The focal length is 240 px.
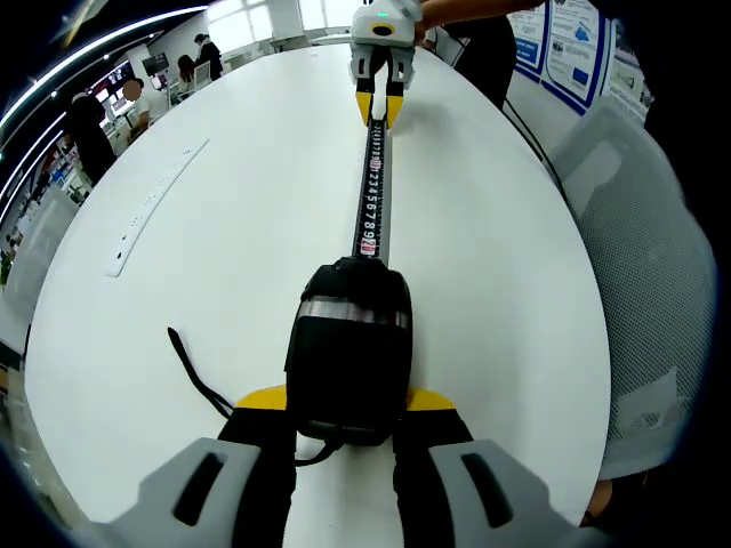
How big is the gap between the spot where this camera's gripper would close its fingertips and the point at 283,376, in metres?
0.063

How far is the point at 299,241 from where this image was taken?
201 mm

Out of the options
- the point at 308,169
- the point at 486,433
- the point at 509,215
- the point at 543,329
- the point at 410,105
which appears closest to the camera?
the point at 486,433

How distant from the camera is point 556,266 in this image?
6.97 inches

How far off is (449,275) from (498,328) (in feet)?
0.187

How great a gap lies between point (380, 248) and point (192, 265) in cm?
18.0

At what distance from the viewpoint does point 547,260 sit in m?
0.181

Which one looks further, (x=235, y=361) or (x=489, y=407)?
(x=235, y=361)

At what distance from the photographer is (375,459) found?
0.120m

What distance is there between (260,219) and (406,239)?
138 mm

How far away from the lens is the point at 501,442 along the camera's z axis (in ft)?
0.378

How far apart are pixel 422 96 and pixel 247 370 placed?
0.532m

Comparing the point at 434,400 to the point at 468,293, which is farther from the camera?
the point at 468,293

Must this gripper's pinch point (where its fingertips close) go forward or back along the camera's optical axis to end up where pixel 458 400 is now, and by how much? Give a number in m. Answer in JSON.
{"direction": "forward", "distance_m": 0.019}

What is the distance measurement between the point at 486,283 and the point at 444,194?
103 millimetres

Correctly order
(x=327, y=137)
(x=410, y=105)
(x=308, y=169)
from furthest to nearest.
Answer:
(x=410, y=105) > (x=327, y=137) > (x=308, y=169)

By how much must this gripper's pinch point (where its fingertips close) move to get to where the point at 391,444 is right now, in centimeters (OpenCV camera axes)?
(1.8, 4.6, 0.8)

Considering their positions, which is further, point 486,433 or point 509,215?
point 509,215

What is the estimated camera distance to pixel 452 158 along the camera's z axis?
255mm

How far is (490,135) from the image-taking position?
293 mm

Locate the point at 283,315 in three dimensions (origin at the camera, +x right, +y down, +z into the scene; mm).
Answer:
(-53, 27, 170)

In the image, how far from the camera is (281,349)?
0.517 feet

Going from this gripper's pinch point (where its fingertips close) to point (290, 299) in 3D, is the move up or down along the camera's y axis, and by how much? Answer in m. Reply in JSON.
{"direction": "up", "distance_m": 0.042}

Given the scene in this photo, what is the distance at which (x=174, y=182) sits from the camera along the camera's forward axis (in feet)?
0.920

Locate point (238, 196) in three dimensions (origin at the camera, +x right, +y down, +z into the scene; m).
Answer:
(-0.133, -0.092, 0.238)

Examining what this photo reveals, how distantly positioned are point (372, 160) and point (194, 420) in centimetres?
30.0

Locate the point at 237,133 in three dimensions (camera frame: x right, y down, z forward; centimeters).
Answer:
(-21.0, -25.6, 33.1)
